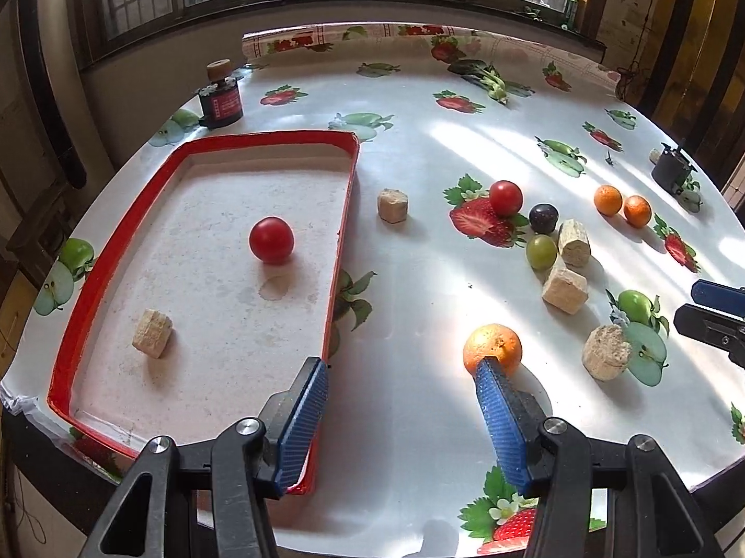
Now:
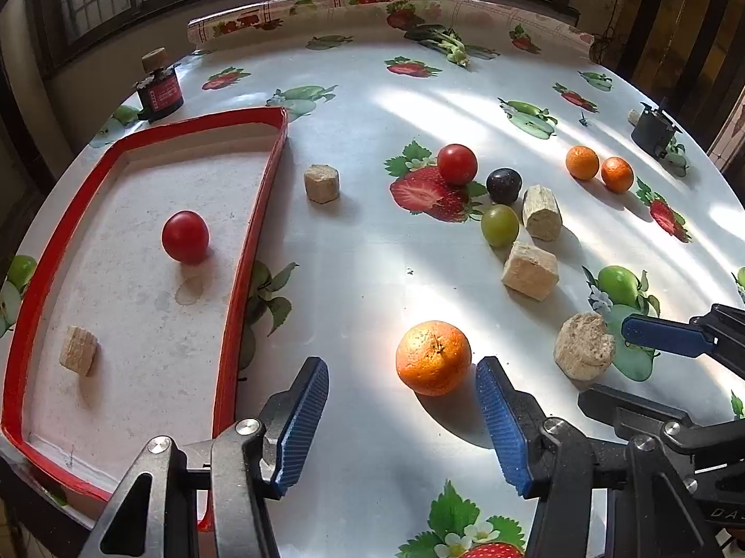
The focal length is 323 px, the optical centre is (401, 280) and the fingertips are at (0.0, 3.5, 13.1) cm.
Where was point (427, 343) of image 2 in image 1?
[492, 339]
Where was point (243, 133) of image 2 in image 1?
[314, 152]
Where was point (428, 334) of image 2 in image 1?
[492, 332]
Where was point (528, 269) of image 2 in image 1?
[564, 288]
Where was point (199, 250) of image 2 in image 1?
[286, 253]
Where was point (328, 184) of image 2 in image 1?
[400, 206]
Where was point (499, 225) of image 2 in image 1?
[541, 252]
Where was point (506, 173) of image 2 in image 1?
[546, 208]
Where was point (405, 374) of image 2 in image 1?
[473, 364]
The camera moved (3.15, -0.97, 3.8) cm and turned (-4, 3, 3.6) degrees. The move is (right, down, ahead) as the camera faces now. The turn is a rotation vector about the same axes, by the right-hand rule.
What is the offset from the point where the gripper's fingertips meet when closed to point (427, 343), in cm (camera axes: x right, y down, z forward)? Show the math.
Match in image 1: (492, 339)
Lens distortion: too large to triangulate
Depth by eye: about 13.7 cm
Right of the camera = (x - centre x) * depth / focal length = (427 - 401) * 13.7 / 323 = 1.1 cm
Down from the camera = (y - centre y) * depth / focal length = (343 - 280) * 13.7 / 323 = 2.7 cm
Offset = (right, down, depth) - fingertips = (1.1, 2.7, 13.7) - (0.0, 3.5, 13.1) = (1.1, -0.8, 0.6) cm
Would closing now pinch that exact spot? maybe
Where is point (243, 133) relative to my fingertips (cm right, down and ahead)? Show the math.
Match in image 1: (314, 152)
Lens distortion: too large to triangulate
Depth by eye: about 24.8 cm
Right of the camera: about -14.4 cm
Down from the camera: about -13.4 cm
Offset = (right, down, depth) - fingertips = (-14.4, -13.4, 24.8) - (0.0, 3.5, 13.1) = (-14.4, -16.9, 11.7) cm
Would closing now pinch that exact spot? no
